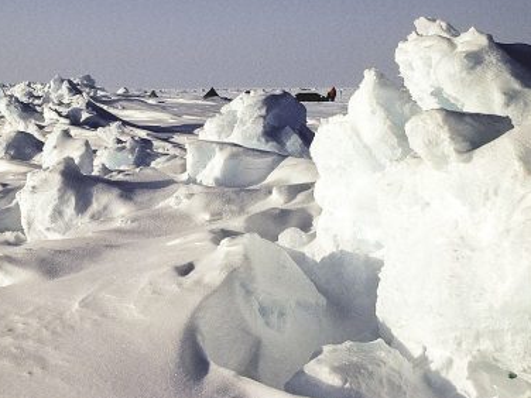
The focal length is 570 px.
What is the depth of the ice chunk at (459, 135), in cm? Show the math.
Endpoints: (413, 151), (508, 117)
Physical size: about 29.2 cm
Size in pixels = sqrt((508 - 413)^2 + (151 - 117)^2) = 101 px
Depth = focal length * physical size / size in pixels = 570 * 29.2 / 101 = 164.8 cm
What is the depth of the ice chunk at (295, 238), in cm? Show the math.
Endpoints: (278, 234), (311, 241)
Physical size: about 14.2 cm
Size in pixels = sqrt((311 - 278)^2 + (241 - 234)^2) = 34 px
Depth = focal length * physical size / size in pixels = 570 * 14.2 / 34 = 238.1 cm
